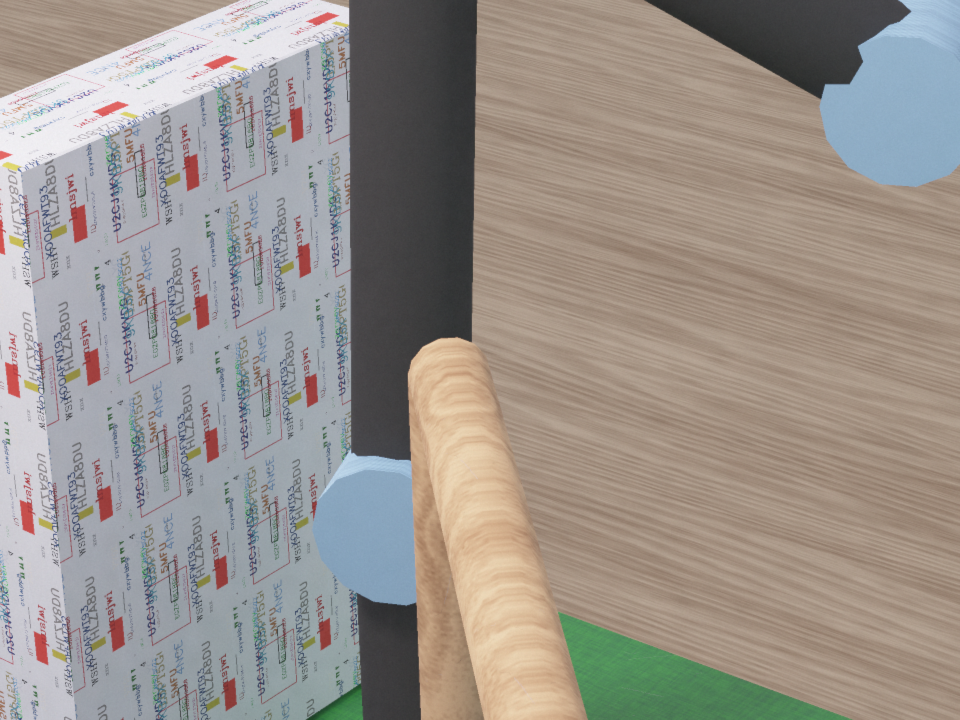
What depth would a depth sensor at the camera report for point (704, 126)? Give it in feet. No need to be exact. Answer: 12 ft
please estimate depth for point (43, 634)
Give it in feet. No need to be exact. Answer: 4 ft
Depth of point (97, 52) from the viewer? Give it in feet. No need to be exact. Answer: 12 ft
How far is point (211, 495) from me, looking through this camera? Give it in feet. No need to be exact. Answer: 4 ft
What is the depth value of point (847, 484)? Give it in feet. No need to be exact. Answer: 9 ft
Could you estimate how far point (235, 420) is from the camera? Give it in feet. No need to be exact. Answer: 4 ft
